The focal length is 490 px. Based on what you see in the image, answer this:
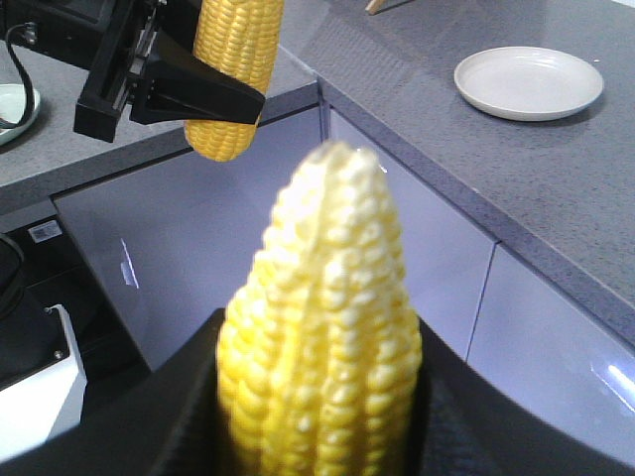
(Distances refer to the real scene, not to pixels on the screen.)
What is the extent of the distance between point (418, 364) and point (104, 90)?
0.716 ft

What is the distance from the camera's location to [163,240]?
84.3cm

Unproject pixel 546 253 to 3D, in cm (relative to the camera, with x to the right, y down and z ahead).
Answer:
(26.6, 3.6, 58.2)

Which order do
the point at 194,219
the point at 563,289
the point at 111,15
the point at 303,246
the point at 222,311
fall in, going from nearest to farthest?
the point at 303,246 < the point at 222,311 < the point at 111,15 < the point at 563,289 < the point at 194,219

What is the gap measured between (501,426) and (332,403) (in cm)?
2.6

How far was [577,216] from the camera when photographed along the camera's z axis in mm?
582

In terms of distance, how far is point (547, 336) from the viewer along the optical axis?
20.68 inches

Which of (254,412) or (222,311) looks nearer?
(254,412)

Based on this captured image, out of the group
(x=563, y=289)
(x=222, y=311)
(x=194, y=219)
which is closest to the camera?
(x=222, y=311)

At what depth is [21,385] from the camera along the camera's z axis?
0.494 metres

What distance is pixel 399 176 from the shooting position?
76.7 cm

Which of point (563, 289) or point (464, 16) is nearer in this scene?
point (563, 289)

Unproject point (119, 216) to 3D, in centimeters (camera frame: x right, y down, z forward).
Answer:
(-33.1, -1.0, 80.8)

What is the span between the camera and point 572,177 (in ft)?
1.997

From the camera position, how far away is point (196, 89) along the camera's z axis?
0.279 m

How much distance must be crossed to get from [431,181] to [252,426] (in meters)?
0.661

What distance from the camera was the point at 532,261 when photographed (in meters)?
0.614

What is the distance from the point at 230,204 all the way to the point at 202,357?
2.362 ft

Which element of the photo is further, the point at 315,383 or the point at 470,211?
the point at 470,211

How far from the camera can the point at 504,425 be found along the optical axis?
7.1cm

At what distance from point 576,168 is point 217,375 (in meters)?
0.636

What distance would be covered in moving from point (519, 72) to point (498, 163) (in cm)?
22.7

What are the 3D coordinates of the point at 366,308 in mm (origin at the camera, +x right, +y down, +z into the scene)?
(7, 14, 79)
